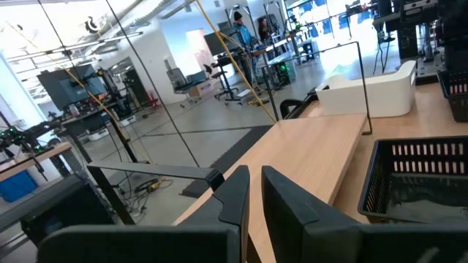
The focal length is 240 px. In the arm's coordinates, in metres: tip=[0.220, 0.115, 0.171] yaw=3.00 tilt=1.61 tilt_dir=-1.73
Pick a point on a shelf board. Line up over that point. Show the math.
Shelf board: at (314, 154)
Going straight down, the gripper lands: below the image
Gap right in the image ≈ 0.080 m
Gap up in the image ≈ 0.268 m
Image right, in the arm's axes = (cos(yaw), sin(yaw)) = (cos(3.00), sin(3.00)) = (-0.990, 0.141)
Image up, in the arm's axes = (-sin(yaw), cos(yaw)) = (-0.141, -0.990)
Move = gap right × image right + gap up × image up = 0.080 × (-0.990, 0.141) + 0.268 × (-0.141, -0.990) = (-0.117, -0.254) m
New position = tip + move = (0.220, 0.115) + (-0.117, -0.254) = (0.103, -0.139) m
Distance to move = √((-0.117)² + (-0.254)²) = 0.280 m
Already lined up (within 0.02 m)? 0.280 ≥ 0.02, so no
